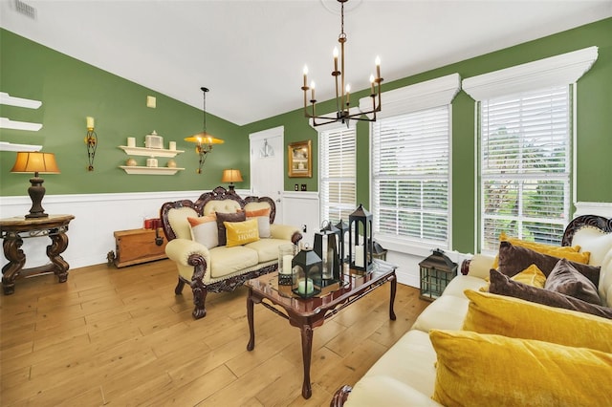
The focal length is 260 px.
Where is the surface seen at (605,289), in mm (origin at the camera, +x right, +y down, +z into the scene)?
(1380, 399, 1217)

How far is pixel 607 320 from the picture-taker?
812 millimetres

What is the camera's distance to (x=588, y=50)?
2.15 m

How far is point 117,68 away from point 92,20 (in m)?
1.15

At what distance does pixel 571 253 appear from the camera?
1.64m

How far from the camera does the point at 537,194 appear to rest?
8.08 ft

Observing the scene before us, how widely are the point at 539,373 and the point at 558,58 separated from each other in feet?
9.24

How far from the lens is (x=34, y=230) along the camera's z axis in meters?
3.18

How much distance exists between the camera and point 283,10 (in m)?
2.41

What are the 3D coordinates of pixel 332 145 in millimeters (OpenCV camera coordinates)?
(411, -905, 4133)

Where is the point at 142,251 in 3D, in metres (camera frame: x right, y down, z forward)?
(-2.58, 0.76, 4.16)

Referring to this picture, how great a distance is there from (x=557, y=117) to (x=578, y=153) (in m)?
0.36

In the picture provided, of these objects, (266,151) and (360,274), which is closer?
(360,274)

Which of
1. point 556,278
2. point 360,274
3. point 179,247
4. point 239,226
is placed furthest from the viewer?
point 239,226

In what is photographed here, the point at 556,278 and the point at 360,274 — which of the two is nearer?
the point at 556,278

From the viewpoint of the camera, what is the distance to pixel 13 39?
346cm

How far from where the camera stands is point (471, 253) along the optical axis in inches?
112

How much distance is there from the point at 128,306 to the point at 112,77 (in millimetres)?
3662

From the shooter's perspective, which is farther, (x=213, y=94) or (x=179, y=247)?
(x=213, y=94)

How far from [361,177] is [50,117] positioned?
450cm

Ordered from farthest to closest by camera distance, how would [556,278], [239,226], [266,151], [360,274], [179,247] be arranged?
[266,151]
[239,226]
[179,247]
[360,274]
[556,278]

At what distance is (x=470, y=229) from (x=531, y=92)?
4.60 ft

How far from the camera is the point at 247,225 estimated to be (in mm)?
3217
